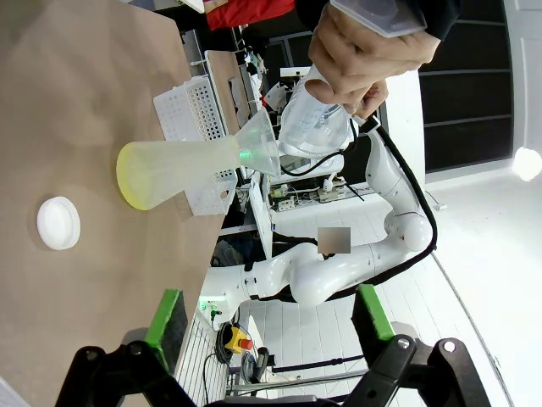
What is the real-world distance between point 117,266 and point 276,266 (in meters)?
0.594

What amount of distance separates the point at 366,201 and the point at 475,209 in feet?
6.015

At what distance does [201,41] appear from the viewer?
387.8cm

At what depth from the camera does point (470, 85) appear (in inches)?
152.41

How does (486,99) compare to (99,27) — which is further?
(486,99)

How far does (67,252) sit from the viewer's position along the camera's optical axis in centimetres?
26.7

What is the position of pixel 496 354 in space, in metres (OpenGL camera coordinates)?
(2.120, -1.351, -2.061)

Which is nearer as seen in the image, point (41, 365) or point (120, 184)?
point (41, 365)

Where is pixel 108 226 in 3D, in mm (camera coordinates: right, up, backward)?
(-203, -22, -351)

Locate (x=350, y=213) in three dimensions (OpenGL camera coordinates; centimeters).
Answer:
(128.3, -6.6, -477.7)

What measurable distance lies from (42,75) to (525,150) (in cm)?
323.3

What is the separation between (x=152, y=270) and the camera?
0.434 meters

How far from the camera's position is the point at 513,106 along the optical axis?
3.969 m

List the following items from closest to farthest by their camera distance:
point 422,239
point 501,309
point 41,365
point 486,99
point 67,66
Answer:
point 41,365 → point 67,66 → point 422,239 → point 501,309 → point 486,99

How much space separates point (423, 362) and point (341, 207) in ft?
16.500

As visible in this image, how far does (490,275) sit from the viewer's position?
2844 millimetres

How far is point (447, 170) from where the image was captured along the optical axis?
465.5 centimetres

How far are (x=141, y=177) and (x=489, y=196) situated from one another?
5143 millimetres

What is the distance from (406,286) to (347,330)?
2.851 feet

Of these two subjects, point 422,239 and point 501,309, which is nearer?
point 422,239

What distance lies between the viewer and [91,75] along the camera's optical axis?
1.132 ft

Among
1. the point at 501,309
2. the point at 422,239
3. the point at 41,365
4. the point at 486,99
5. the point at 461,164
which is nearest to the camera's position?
the point at 41,365

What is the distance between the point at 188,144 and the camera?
15.76 inches
